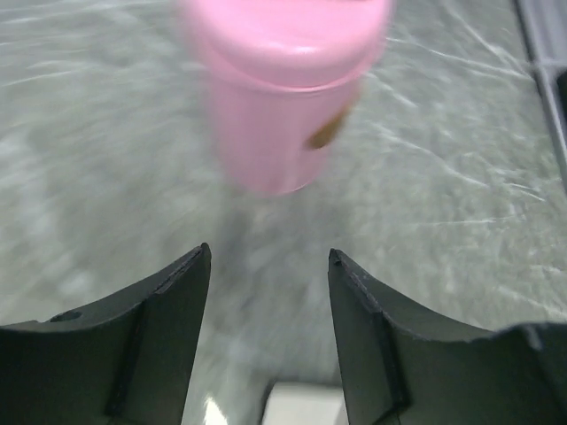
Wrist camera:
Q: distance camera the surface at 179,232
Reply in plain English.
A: 11.3 in, roughly.
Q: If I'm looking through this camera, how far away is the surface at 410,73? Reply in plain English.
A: The surface at 410,73 sits about 14.1 in away.
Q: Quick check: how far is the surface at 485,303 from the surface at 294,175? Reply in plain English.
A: ~7.6 in
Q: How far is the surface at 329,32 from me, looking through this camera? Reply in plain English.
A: Maybe 6.1 in.
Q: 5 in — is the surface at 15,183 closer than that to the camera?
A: No.
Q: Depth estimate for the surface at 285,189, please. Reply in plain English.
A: Close to 11.7 in.
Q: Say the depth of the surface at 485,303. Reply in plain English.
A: About 11.4 in.
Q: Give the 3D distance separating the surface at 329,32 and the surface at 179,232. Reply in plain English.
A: 7.6 in
